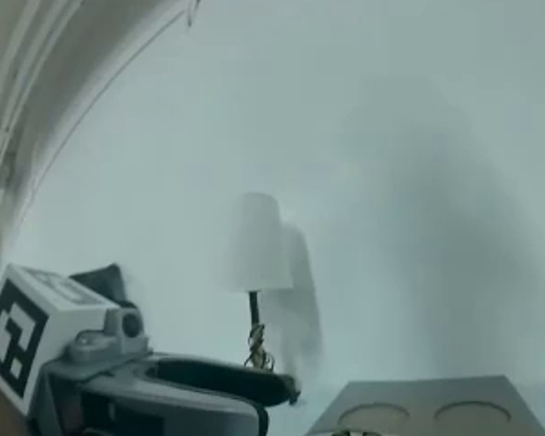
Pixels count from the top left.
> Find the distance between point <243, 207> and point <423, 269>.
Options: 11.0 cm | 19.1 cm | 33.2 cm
33.2 cm
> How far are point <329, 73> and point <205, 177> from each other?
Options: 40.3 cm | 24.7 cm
40.3 cm
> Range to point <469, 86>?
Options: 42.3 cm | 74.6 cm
42.3 cm
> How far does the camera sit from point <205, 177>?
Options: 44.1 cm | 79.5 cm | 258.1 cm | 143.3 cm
79.5 cm
